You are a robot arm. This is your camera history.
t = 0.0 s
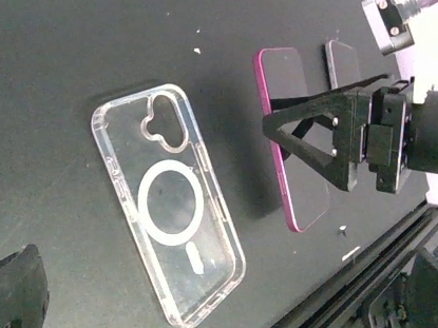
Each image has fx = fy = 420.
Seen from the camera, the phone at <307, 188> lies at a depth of 13.8 inches.
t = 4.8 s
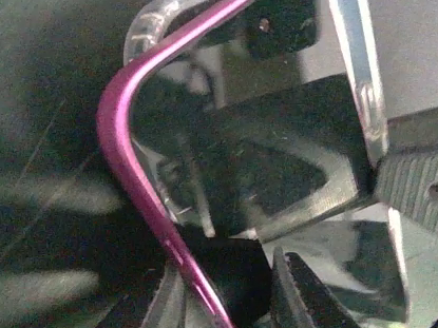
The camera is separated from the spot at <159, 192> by 3.3 inches.
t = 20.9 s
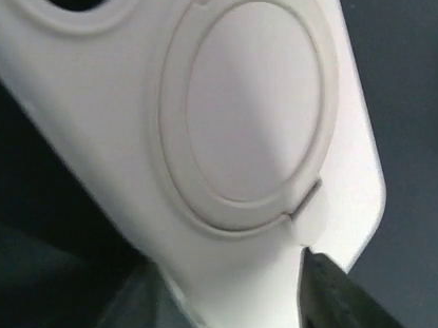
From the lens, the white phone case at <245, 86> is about 3.4 inches away.
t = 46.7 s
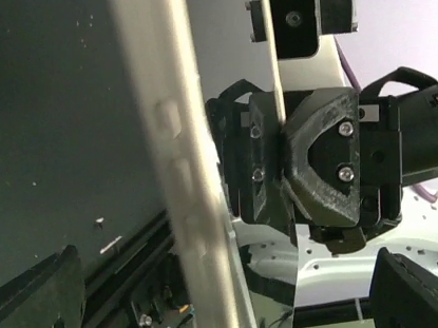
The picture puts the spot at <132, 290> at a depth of 17.8 inches.
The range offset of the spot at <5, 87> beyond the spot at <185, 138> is 10.6 inches.
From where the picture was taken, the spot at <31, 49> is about 15.4 inches away.
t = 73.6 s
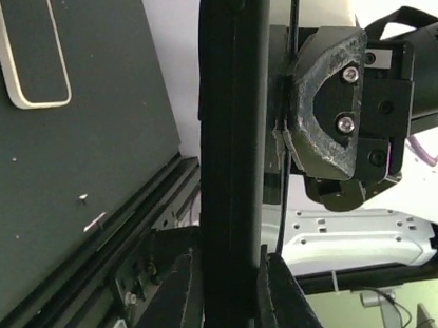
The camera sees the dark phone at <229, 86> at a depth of 3.0 inches.
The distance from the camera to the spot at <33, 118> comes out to 14.2 inches.
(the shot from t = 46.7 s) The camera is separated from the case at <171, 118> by 3.1 inches.
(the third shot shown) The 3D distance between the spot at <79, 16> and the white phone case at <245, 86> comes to 1.5 inches.
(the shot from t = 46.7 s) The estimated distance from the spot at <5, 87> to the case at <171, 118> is 12.8 inches.
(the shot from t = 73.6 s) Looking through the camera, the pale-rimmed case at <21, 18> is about 14.1 inches away.
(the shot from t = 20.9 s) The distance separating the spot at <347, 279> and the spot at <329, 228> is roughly 1.8 inches.
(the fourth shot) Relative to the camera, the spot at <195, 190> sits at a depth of 3.5 inches.
